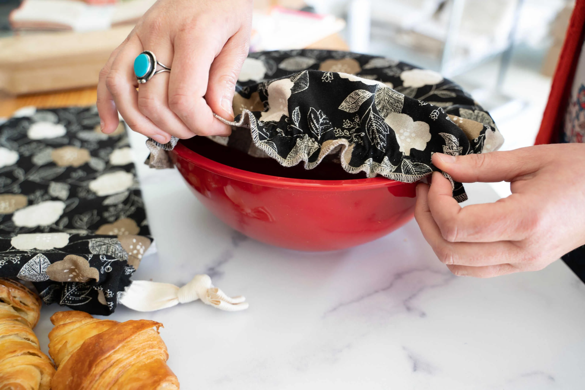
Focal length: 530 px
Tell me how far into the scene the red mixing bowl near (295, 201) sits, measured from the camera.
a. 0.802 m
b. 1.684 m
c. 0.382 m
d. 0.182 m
c
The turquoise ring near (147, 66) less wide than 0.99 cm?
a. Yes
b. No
b
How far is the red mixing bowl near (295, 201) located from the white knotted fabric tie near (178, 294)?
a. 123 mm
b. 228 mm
a
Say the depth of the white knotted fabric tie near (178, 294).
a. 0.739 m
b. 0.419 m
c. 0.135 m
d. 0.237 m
b
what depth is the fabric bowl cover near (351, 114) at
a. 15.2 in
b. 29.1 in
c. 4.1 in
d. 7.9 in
a
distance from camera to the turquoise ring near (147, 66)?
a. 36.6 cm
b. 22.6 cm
a
